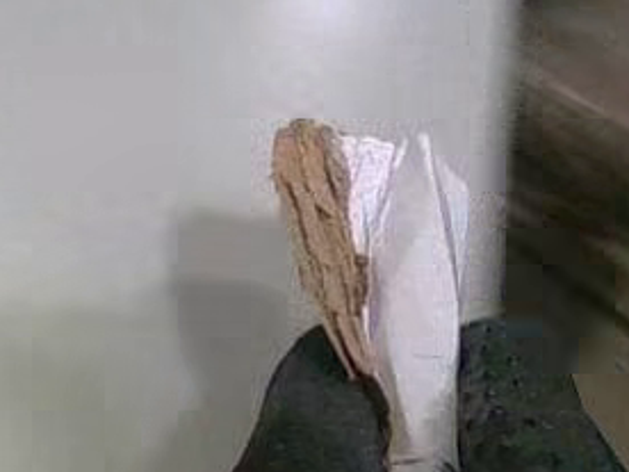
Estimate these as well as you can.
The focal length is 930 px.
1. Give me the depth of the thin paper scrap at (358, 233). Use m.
0.098
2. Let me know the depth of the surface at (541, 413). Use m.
0.074
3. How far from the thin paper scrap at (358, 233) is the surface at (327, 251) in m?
0.004
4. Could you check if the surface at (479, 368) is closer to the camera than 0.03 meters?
no
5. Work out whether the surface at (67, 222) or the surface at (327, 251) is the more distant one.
surface at (67, 222)
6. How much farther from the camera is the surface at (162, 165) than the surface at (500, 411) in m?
0.065
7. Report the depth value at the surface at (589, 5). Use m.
1.003
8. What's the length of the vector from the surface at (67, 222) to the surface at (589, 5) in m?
0.966
